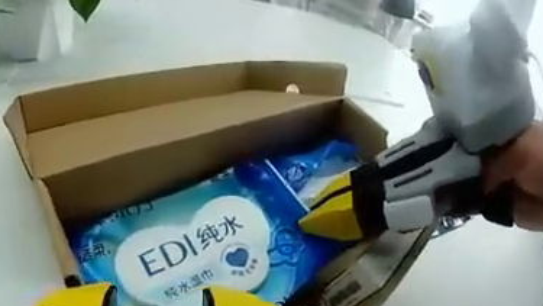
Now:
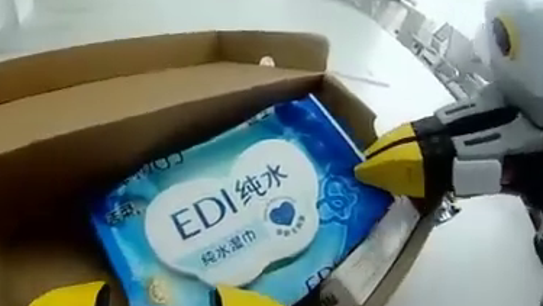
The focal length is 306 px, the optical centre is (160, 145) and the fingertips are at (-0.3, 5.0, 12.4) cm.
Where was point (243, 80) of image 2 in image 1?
[273, 106]
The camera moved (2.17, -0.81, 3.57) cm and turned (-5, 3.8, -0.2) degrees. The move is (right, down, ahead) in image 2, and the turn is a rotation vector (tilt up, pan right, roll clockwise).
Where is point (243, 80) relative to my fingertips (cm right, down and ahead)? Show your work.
In image 1: (273, 106)
Lens distortion: too large to triangulate
Depth by eye ≈ 22.0 cm
Right of the camera ≈ 6.2 cm
Down from the camera ≈ -4.9 cm
Offset = (right, down, depth) - fingertips = (6.2, -4.9, 22.0) - (-0.3, 5.0, 12.4) = (6.5, -9.9, 9.6) cm
Is that point where the fingertips would close? no
